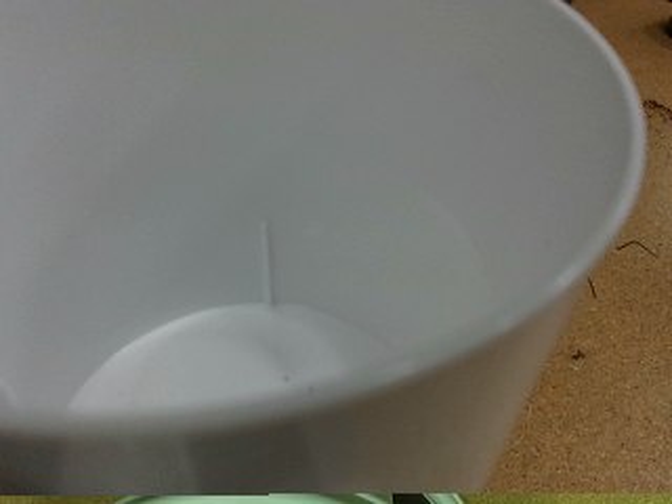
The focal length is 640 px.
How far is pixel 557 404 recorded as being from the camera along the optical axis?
12.26 inches

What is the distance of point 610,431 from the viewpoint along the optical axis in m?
0.301

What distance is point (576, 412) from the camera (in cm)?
31.0

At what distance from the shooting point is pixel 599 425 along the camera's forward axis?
30.4cm
